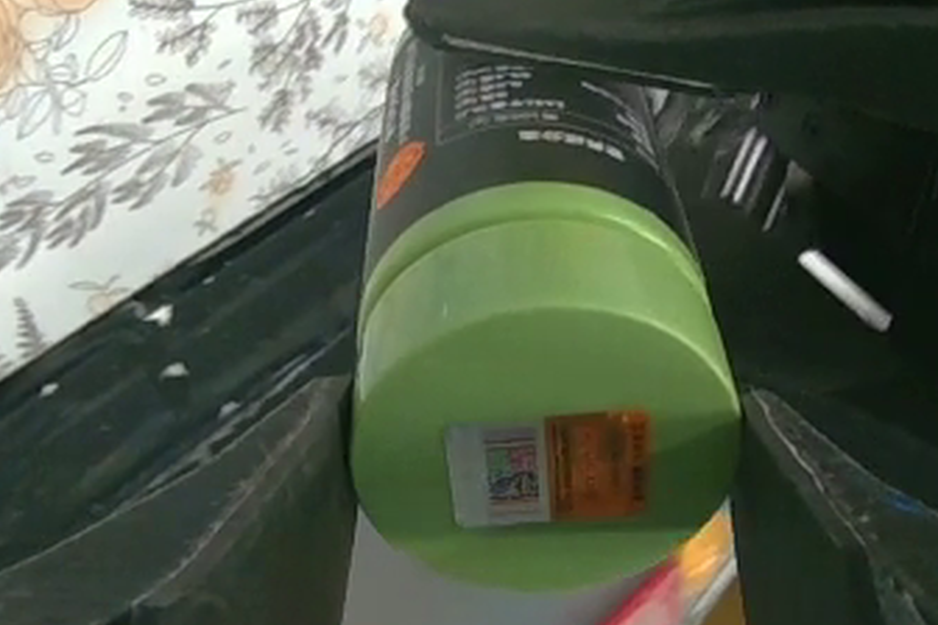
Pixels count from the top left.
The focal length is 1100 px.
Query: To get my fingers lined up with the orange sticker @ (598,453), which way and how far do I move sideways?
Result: Right 0.7 cm.
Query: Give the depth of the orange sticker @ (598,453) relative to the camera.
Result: 13.5 cm.
